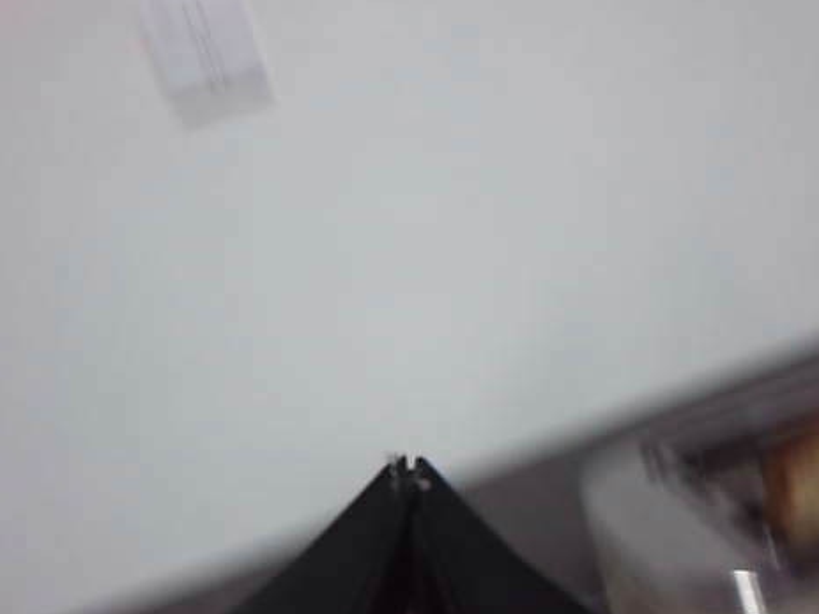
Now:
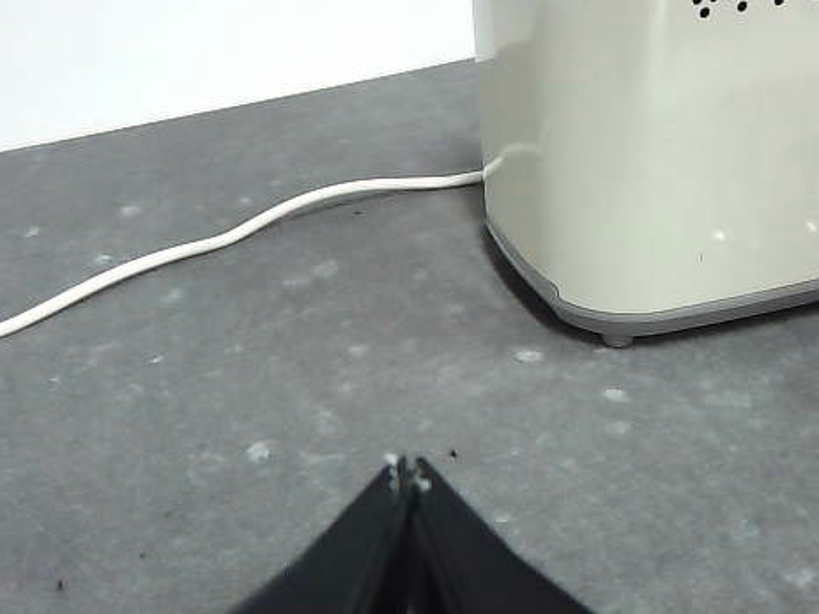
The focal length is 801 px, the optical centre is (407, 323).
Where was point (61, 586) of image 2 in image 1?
out of view
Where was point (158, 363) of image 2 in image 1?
out of view
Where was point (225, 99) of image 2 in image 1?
hidden
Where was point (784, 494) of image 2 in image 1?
out of view
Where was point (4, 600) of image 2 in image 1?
out of view
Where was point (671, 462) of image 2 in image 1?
out of view
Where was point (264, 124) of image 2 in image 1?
hidden
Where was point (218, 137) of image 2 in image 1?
hidden
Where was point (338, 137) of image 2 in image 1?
hidden
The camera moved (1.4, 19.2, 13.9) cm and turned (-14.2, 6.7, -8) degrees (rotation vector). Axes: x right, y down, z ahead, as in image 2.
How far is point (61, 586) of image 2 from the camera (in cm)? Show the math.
Same point in image 1: out of view, so can't triangulate
Estimated depth ≈ 27.9 cm
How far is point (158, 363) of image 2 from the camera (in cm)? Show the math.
Same point in image 1: out of view, so can't triangulate
Estimated depth ≈ 38.9 cm
